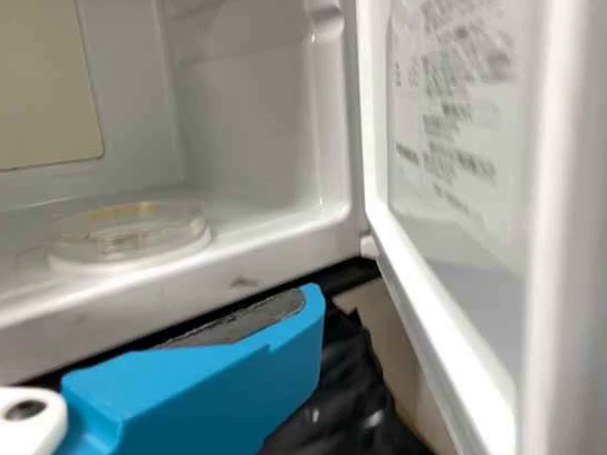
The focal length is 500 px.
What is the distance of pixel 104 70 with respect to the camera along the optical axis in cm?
48.0

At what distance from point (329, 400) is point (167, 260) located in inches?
4.85

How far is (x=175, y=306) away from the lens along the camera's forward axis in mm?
283

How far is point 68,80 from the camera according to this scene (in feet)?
1.526

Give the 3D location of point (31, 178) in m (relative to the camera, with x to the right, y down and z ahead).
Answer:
(-0.246, -0.044, 0.463)

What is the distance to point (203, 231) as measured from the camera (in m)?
0.322

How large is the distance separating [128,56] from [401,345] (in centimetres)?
36.9

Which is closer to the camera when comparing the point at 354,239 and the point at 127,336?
the point at 127,336

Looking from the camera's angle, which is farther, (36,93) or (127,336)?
(36,93)

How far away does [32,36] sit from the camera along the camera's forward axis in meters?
0.442

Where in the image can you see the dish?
[134, 231]

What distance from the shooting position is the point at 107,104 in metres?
0.489

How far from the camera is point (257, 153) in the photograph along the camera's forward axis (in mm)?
435

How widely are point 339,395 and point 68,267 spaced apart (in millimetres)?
169

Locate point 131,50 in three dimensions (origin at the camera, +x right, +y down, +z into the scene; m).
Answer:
(-0.166, -0.170, 0.489)

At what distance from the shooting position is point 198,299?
29.1 cm

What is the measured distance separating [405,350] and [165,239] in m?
0.226

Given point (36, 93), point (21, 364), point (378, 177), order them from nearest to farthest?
point (21, 364) < point (378, 177) < point (36, 93)
